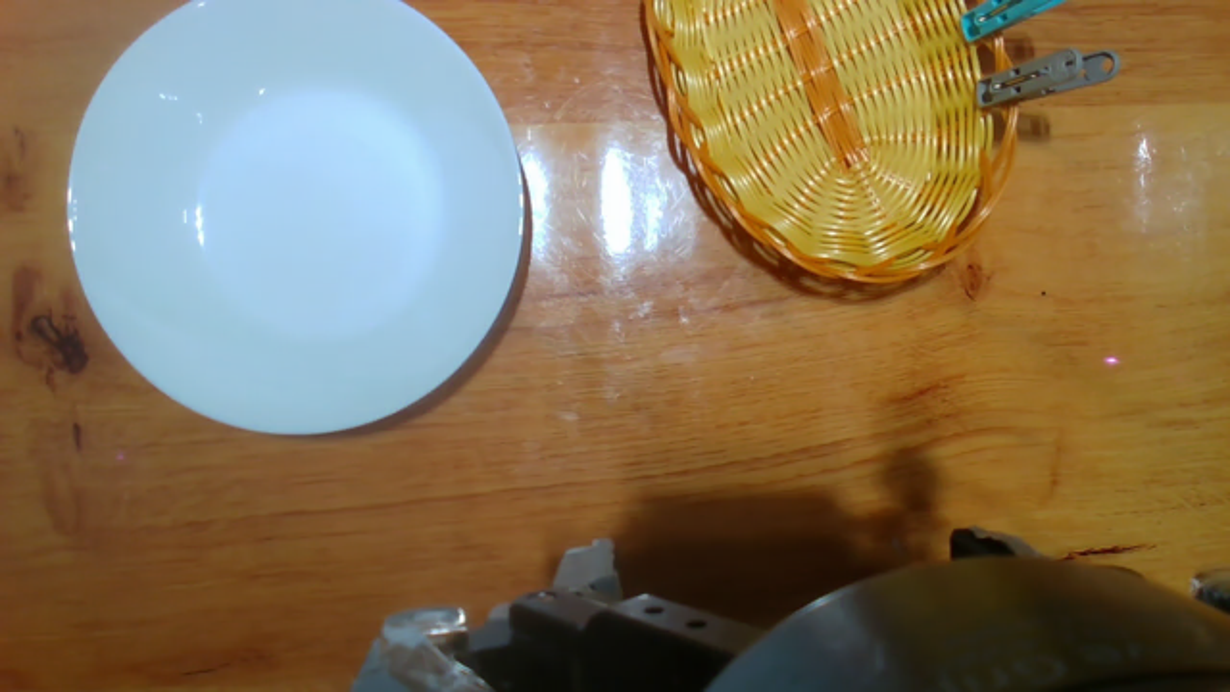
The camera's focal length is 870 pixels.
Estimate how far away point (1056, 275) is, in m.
0.423
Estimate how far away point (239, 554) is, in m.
0.430
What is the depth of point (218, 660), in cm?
43.2
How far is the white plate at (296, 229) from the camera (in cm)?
39.4
